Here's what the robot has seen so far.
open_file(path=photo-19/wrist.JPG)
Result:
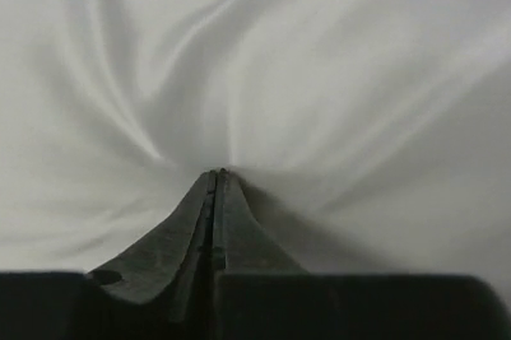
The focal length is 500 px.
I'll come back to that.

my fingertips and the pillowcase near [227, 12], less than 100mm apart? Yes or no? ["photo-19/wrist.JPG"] yes
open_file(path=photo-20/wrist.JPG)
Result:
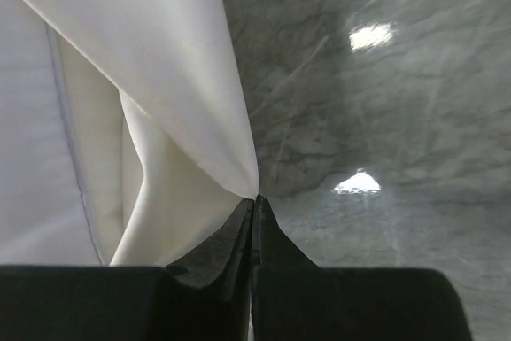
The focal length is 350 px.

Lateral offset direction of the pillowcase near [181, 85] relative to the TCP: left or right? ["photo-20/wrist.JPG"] left
